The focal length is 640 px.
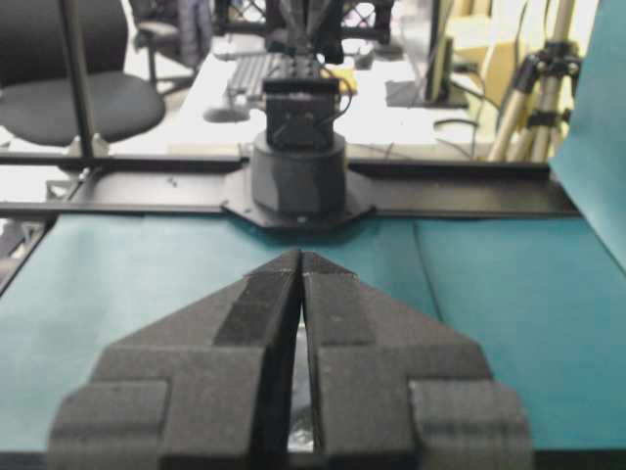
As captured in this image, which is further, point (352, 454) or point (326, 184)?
point (326, 184)

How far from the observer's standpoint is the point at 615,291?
66.9 centimetres

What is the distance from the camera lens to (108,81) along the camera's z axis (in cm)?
177.9

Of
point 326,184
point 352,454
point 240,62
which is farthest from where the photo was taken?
point 240,62

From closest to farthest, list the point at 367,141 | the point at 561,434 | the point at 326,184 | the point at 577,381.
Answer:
the point at 561,434, the point at 577,381, the point at 326,184, the point at 367,141

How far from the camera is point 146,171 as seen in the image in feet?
2.907

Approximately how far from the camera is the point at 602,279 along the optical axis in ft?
2.264

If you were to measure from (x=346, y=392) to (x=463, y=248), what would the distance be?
2.202 ft

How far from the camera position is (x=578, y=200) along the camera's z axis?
802 mm

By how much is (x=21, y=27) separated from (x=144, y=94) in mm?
444

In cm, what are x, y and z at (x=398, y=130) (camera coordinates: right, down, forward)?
(16.5, -21.0, 117.6)

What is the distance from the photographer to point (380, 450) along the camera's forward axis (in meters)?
0.077

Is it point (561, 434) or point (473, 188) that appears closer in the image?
point (561, 434)

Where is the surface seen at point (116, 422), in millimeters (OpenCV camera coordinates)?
(-24, 22, 78)

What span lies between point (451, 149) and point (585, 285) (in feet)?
1.731

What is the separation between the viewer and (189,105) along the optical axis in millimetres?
1198

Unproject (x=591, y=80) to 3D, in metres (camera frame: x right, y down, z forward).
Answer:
(0.337, -0.195, 0.758)

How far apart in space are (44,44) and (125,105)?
0.452 m

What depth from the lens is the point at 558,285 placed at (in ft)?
2.204

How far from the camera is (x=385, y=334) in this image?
9.5 cm

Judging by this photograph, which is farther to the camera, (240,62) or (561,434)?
(240,62)

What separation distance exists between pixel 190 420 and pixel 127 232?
0.689m

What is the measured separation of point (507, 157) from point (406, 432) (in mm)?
1022
